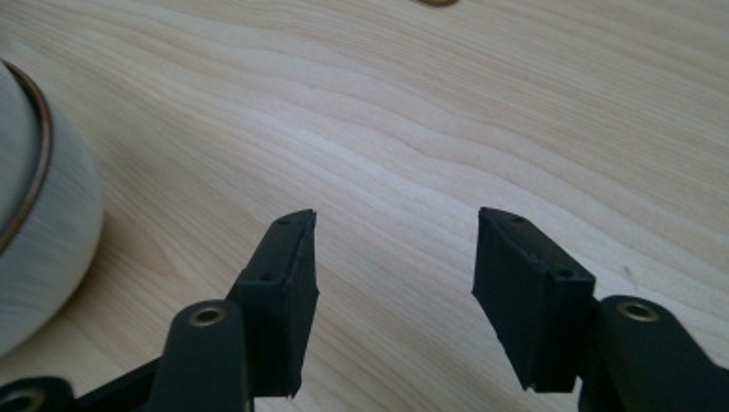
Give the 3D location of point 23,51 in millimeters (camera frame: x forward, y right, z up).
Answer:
(237, -198, 90)

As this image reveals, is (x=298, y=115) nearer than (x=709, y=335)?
No

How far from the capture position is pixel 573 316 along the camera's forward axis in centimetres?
7.2

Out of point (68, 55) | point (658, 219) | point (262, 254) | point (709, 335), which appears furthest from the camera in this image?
point (68, 55)

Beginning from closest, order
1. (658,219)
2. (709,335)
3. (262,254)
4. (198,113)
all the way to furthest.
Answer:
(262,254) < (709,335) < (658,219) < (198,113)

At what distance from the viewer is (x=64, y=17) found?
0.248 metres

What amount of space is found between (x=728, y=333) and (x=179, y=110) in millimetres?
261

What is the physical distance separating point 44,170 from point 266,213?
84 mm

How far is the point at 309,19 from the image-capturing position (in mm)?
237

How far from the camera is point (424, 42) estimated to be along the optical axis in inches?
8.90

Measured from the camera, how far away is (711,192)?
18.1 centimetres

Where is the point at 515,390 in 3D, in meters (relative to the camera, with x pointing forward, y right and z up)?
(0.149, 0.055, -0.068)

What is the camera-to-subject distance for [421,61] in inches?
8.69

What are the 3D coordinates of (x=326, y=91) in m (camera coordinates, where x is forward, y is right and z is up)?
(0.215, -0.020, 0.060)

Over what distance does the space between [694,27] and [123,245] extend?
31.2 centimetres

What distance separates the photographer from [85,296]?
17.1cm

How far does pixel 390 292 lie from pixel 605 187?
0.357ft

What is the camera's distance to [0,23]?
0.249 meters

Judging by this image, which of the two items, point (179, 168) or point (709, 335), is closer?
point (709, 335)

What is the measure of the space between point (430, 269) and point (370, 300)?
28 millimetres

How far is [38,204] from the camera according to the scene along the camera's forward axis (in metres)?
0.117

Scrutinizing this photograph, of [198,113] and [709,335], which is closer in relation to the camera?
[709,335]

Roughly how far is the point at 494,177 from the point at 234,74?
5.78 inches
